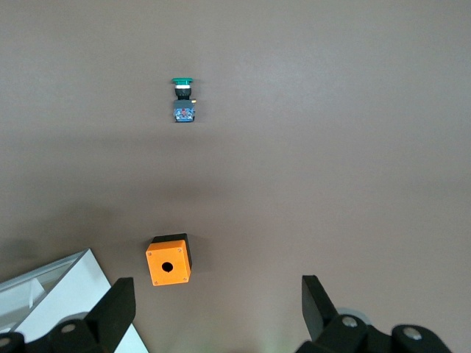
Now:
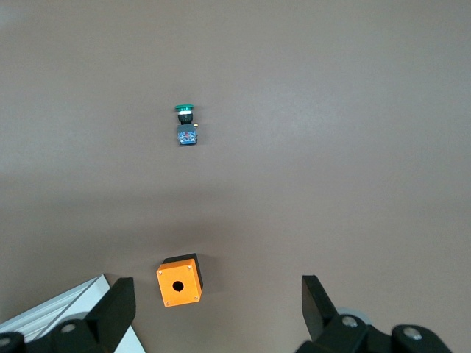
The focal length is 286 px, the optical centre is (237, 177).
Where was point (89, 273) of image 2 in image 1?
[75, 247]
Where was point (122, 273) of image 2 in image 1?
[110, 249]
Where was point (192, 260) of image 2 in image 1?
[182, 242]
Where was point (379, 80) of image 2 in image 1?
[394, 67]
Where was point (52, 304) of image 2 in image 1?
[37, 276]
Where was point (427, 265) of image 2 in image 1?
[413, 258]
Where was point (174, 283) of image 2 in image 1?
[164, 264]
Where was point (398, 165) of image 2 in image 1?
[401, 159]
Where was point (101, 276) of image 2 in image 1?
[88, 250]
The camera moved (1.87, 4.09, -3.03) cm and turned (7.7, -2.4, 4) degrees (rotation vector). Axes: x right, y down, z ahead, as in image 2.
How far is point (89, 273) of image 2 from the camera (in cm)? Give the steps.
Same point in image 1: (75, 247)
Lens distortion: small
Without the rotation = (75, 247) rotated by (-7.7, 2.4, -4) degrees = (90, 298)
Parallax in y = 298 − 273 = 25 px
Pixels from centre = 298 − 177 = 121 px
Depth = (focal length × move down − pixels from centre × move ahead) / parallax = (286 × 4.09 − 121 × (-3.03)) / 25 = (1169.74 − (-366.63)) / 25 = 1536.37 / 25 = 61.5 cm
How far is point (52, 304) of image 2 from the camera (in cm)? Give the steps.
Same point in image 1: (37, 276)
Lens distortion: small
Without the rotation = (37, 276) rotated by (-7.7, 2.4, -4) degrees = (52, 332)
Parallax in y = 332 − 304 = 28 px
Pixels from centre = 332 − 177 = 155 px
Depth = (focal length × move down − pixels from centre × move ahead) / parallax = (286 × 4.09 − 155 × (-3.03)) / 28 = (1169.74 − (-469.65)) / 28 = 1639.39 / 28 = 58.5 cm
